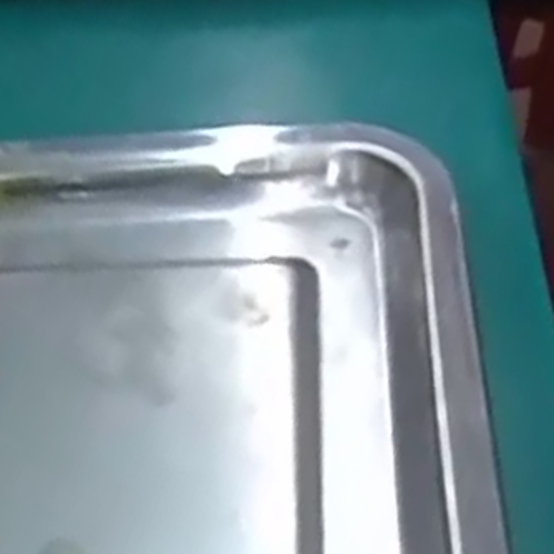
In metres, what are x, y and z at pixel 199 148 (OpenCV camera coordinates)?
(-0.028, -0.047, 0.449)

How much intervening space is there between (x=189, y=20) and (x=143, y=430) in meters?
0.23

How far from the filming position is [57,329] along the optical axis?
0.41 m

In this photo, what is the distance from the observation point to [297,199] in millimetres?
437

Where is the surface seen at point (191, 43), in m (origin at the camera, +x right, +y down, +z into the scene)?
(-0.039, -0.106, 0.551)

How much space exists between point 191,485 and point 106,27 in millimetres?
274

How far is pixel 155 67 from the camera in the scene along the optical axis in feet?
1.87

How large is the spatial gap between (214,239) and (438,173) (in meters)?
0.08

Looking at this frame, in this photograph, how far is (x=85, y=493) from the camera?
36.1 cm

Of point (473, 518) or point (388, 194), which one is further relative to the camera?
point (388, 194)

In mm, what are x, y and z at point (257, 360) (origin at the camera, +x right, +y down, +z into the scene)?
(-6, 27, 399)

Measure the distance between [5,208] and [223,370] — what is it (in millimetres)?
116

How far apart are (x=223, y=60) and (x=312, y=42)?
4.7cm

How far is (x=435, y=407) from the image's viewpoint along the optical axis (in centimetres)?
35.8

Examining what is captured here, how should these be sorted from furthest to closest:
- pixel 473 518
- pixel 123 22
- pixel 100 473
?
pixel 123 22 > pixel 100 473 > pixel 473 518

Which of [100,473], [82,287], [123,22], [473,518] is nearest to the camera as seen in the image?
[473,518]

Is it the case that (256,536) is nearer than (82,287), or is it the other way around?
(256,536)

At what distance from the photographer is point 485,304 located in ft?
1.40

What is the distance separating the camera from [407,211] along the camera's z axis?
0.43 metres

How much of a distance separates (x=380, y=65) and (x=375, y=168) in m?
0.10

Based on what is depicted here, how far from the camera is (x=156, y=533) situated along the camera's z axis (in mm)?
356

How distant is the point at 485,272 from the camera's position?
1.415 feet
